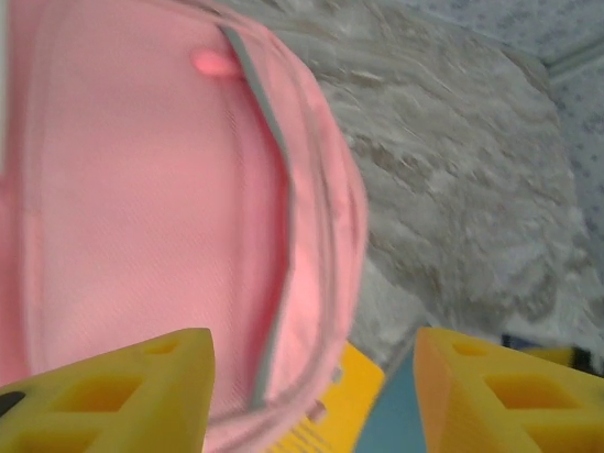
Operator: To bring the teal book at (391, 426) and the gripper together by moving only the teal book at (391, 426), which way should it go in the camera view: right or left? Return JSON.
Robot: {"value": "left"}
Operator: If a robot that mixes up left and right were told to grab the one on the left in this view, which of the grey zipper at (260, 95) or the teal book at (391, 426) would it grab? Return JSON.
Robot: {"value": "the teal book"}
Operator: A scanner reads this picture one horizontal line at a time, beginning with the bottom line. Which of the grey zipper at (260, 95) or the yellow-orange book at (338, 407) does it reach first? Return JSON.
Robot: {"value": "the yellow-orange book"}
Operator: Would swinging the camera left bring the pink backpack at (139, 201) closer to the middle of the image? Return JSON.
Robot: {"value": "yes"}
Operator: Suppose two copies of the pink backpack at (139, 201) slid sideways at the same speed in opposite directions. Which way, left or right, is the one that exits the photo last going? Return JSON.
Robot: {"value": "right"}
